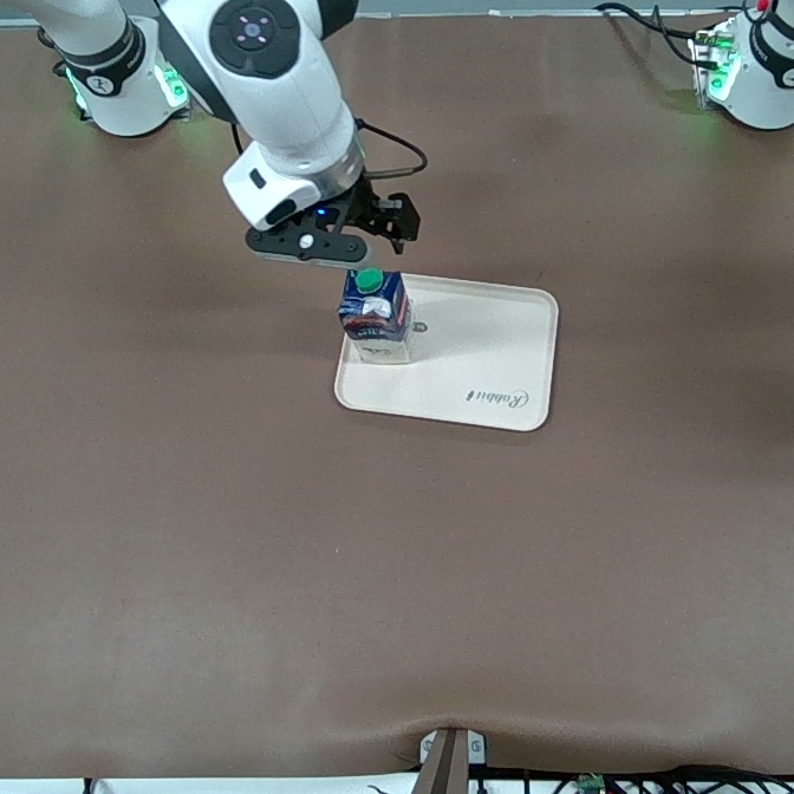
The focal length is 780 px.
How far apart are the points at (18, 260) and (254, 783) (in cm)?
84.1
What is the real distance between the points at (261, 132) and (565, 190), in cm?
71.3
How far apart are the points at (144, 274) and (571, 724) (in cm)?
88.0
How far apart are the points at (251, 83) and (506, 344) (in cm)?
64.6
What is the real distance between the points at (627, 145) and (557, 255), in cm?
23.6
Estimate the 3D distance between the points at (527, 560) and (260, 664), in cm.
36.9
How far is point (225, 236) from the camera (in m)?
1.216
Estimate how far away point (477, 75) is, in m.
1.303
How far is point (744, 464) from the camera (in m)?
1.073
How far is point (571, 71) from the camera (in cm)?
131.0
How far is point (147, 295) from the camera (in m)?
1.185
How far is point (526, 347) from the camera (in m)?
1.136
